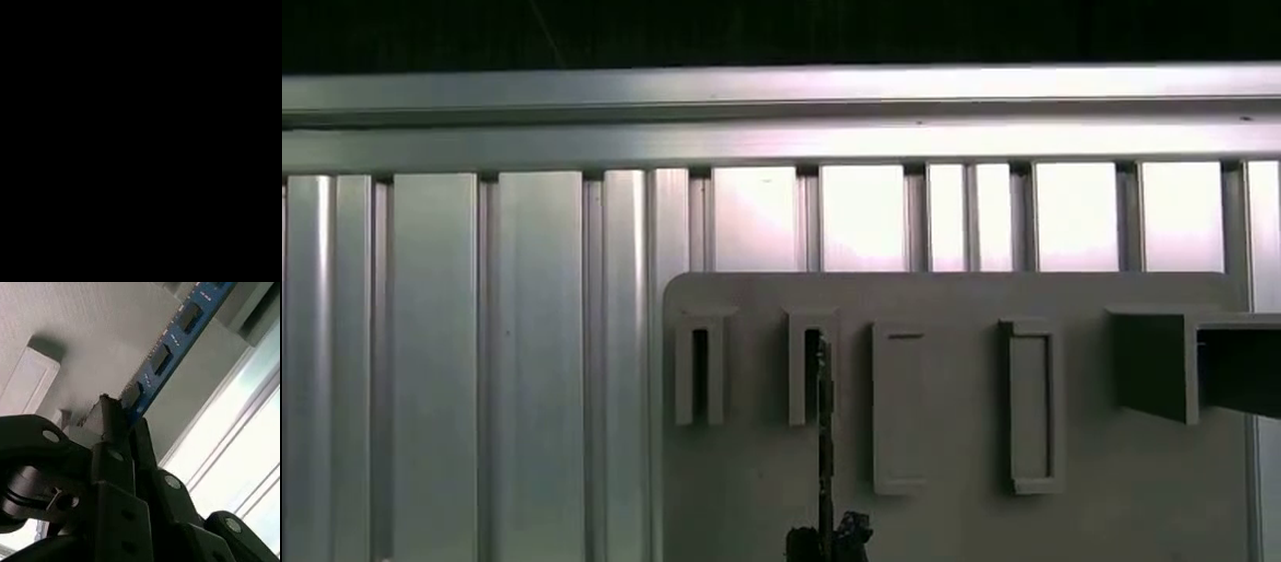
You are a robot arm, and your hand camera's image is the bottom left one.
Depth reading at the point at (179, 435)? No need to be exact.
0.23 m

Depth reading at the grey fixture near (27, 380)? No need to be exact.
0.20 m

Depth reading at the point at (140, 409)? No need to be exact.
0.15 m

